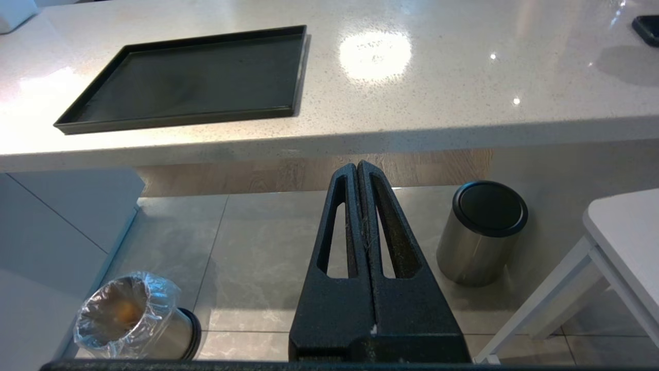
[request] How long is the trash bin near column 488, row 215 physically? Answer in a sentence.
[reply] It measures roughly 350 mm.
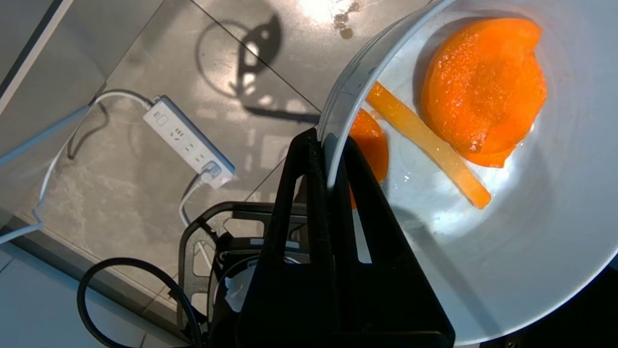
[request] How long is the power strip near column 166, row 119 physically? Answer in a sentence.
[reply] It measures roughly 208 mm.
